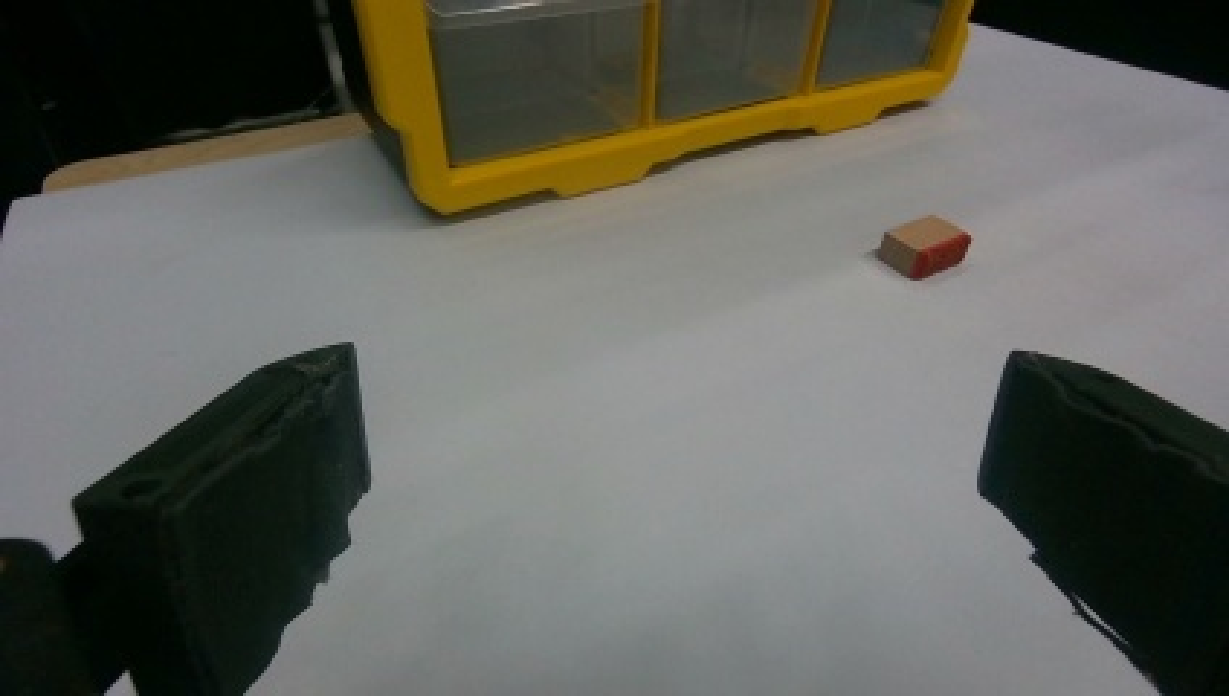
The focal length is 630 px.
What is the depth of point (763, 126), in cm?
39.3
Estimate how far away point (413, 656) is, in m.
0.165
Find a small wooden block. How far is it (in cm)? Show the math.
Position in the image: (923, 247)
Opposite edges: (885, 263), (960, 232)
Size in pixels = √((960 - 885)² + (263 - 232)²) = 81 px
Real size ≈ 3.7 cm
Depth = focal length × real size / size in pixels = 630 × 3.7 / 81 = 28.8 cm
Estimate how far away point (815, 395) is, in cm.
23.9
